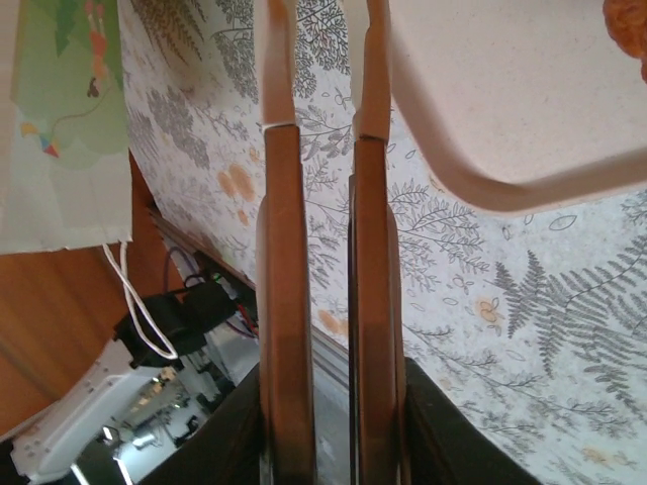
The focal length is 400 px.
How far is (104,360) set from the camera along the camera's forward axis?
0.486 m

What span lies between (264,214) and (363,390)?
0.036 meters

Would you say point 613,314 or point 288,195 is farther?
point 613,314

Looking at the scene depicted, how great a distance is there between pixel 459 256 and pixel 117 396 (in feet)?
1.538

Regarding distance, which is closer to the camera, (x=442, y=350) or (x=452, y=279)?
(x=452, y=279)

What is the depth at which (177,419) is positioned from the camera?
3.922 metres

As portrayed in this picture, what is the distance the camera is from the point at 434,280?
236 millimetres

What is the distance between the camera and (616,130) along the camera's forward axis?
0.125 m

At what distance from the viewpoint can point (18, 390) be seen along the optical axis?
2.378 feet

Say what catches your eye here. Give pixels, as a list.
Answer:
- bag (51,121)

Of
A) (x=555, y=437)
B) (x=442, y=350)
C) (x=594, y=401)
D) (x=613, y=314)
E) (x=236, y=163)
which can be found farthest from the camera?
(x=236, y=163)

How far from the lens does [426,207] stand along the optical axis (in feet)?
0.691

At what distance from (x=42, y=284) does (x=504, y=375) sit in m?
0.760

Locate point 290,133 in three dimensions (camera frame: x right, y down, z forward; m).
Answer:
(-0.006, -0.020, 0.072)

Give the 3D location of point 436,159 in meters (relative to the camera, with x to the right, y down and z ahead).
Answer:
(0.049, -0.039, 0.175)

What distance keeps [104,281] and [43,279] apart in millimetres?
101

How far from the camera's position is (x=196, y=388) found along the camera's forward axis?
1489mm

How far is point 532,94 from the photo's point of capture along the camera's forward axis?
0.454 ft
